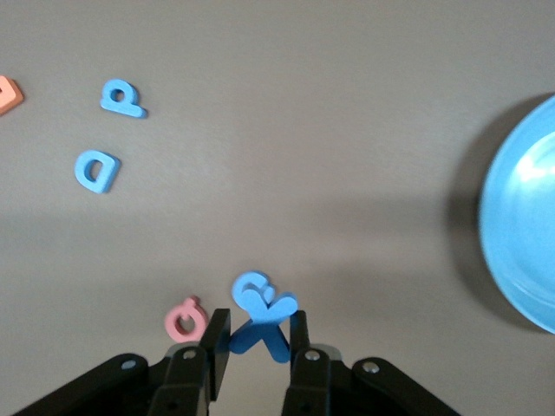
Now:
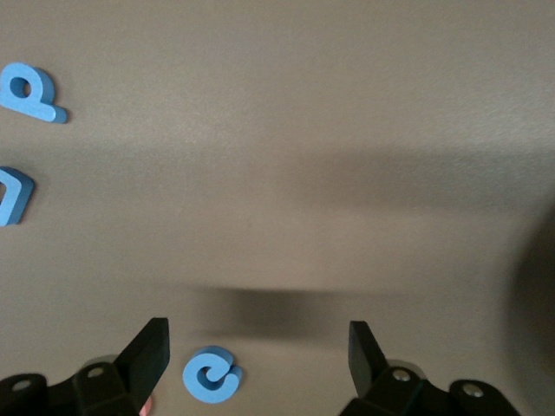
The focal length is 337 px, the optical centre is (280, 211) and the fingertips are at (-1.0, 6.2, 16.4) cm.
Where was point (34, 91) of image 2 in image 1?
[126, 97]
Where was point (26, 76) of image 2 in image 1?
[122, 88]
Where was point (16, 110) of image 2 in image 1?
[113, 110]
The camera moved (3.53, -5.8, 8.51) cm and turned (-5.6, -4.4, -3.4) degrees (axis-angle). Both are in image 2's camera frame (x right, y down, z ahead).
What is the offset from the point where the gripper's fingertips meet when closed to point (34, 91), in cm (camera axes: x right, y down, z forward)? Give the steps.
In image 1: (126, 97)
Lens distortion: small
Without the rotation = (126, 97) rotated by (5.6, 4.4, 3.4) degrees = (159, 55)
Shift in x = 159 − 34 = 125 px
Pixels from centre = 159 − 280 = -121 px
Depth = (focal length × move right − pixels from centre × move ahead) ÷ shift = (337 × 3.53 − (-121) × 8.51) ÷ 125 = (1189.61 − (-1029.71)) ÷ 125 = 2219.32 ÷ 125 = 17.8 cm
Right of the camera = (x − centre x) × depth ÷ focal length = (34 − 280) × 17.8 ÷ 337 = -13.0 cm
Down from the camera = (y − centre y) × depth ÷ focal length = (91 − 211) × 17.8 ÷ 337 = -6.3 cm
From the fingertips = (right, down, depth) − fingertips = (-13.0, -6.3, 17.8) − (-1.0, 6.2, 16.4) = (-12.0, -12.5, 1.4) cm
Between the fingers? no
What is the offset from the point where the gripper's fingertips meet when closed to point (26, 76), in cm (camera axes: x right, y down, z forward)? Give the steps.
In image 1: (122, 88)
Lens distortion: small
Without the rotation = (122, 88) rotated by (5.6, 4.4, 3.4) degrees = (155, 45)
Shift in x = 155 − 26 = 129 px
Pixels from centre = 155 − 280 = -125 px
Depth = (focal length × move right − pixels from centre × move ahead) ÷ shift = (337 × 3.53 − (-125) × 8.51) ÷ 129 = (1189.61 − (-1063.75)) ÷ 129 = 2253.36 ÷ 129 = 17.5 cm
Right of the camera = (x − centre x) × depth ÷ focal length = (26 − 280) × 17.5 ÷ 337 = -13.2 cm
Down from the camera = (y − centre y) × depth ÷ focal length = (76 − 211) × 17.5 ÷ 337 = -7.0 cm
From the fingertips = (right, down, depth) − fingertips = (-13.2, -7.0, 17.5) − (-1.0, 6.2, 16.4) = (-12.2, -13.2, 1.1) cm
Between the fingers? no
